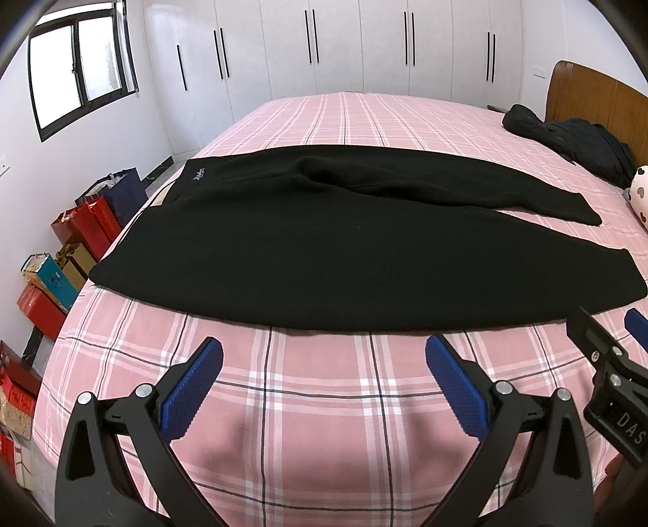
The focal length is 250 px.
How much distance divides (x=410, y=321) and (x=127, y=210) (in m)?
1.570

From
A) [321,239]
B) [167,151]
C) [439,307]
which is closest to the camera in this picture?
[439,307]

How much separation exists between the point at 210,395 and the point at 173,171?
2455mm

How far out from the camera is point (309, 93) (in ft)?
5.568

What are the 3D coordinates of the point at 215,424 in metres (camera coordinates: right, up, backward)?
(-0.074, -0.110, -0.138)

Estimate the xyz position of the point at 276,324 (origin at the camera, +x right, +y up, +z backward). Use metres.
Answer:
(-0.037, -0.046, -0.192)

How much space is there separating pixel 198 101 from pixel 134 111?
0.618 metres

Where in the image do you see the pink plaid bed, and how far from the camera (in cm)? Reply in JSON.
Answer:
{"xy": [316, 405], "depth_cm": 15.1}

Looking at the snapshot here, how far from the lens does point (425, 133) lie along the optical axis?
0.530m

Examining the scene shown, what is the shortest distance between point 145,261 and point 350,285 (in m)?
0.229

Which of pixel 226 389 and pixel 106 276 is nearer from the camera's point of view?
pixel 226 389

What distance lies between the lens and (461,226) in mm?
259

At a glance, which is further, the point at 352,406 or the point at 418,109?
the point at 418,109

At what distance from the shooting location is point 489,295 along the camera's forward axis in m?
0.196

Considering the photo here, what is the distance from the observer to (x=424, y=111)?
0.752m

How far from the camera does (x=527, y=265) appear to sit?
217mm

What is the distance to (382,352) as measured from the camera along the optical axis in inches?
6.98

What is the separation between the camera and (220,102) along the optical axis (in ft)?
5.672
